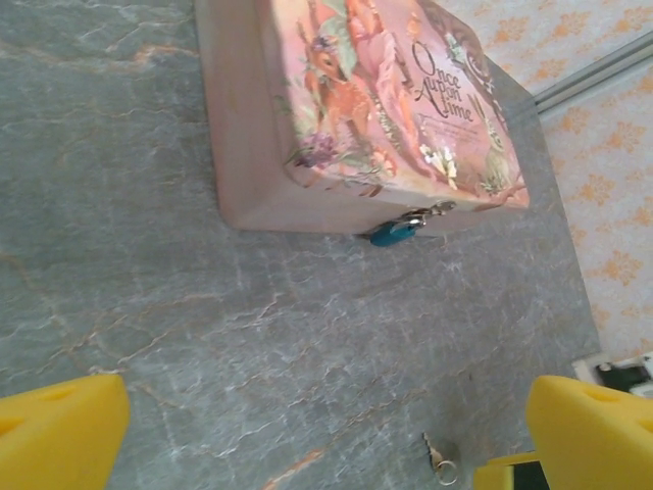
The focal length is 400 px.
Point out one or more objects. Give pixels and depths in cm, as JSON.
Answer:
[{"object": "pink illustrated tin", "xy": [378, 101], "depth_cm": 23.1}, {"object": "key", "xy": [441, 457], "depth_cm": 30.3}, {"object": "padlock", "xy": [393, 234], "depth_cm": 28.8}]

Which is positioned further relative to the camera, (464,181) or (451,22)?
(451,22)

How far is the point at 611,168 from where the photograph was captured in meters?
0.680

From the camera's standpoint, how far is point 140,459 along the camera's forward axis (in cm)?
18.0

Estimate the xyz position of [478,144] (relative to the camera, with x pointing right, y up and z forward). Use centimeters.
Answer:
(11.8, 7.7, 30.1)

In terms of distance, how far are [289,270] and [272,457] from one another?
11.0 cm

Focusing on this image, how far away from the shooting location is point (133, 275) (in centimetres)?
20.1

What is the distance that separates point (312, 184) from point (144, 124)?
0.111 m

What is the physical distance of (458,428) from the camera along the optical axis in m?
0.325

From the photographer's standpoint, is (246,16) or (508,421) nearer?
(246,16)

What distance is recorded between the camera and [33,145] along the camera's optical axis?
0.189 m

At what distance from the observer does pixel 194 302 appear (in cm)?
21.7

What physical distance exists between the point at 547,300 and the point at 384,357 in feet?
1.050

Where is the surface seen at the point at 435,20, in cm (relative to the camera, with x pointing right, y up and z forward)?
(9.1, 17.9, 31.7)

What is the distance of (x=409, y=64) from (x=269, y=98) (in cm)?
12.2

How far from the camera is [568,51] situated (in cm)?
67.2

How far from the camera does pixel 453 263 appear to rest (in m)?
0.390
